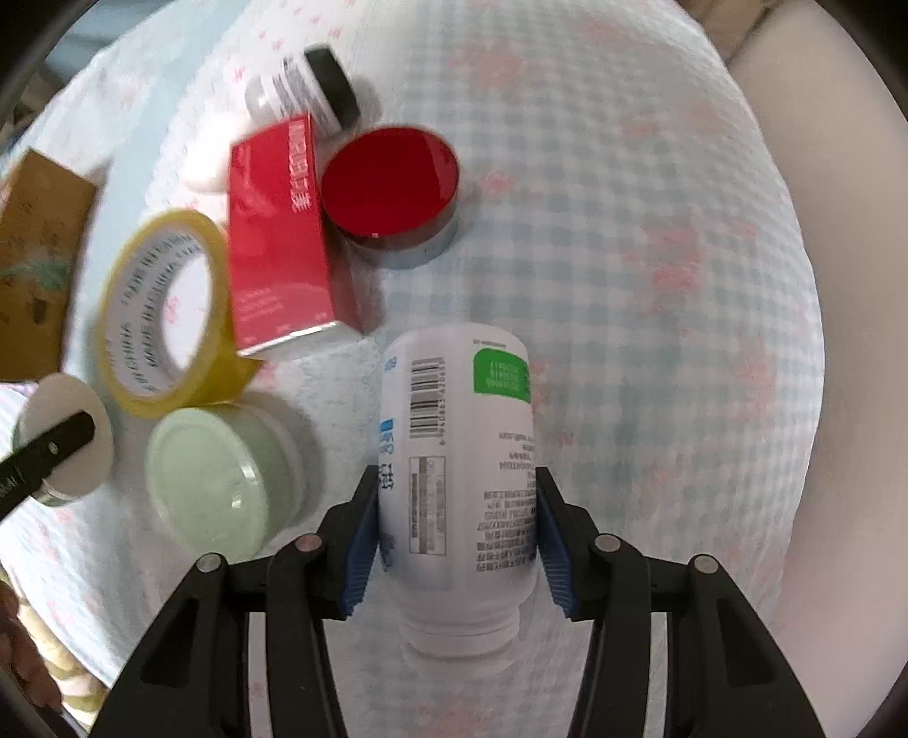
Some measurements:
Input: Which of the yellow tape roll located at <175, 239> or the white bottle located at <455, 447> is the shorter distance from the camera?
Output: The white bottle
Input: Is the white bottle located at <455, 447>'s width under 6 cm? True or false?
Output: True
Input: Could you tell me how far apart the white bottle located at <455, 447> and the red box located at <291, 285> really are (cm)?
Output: Approx. 7.9 cm
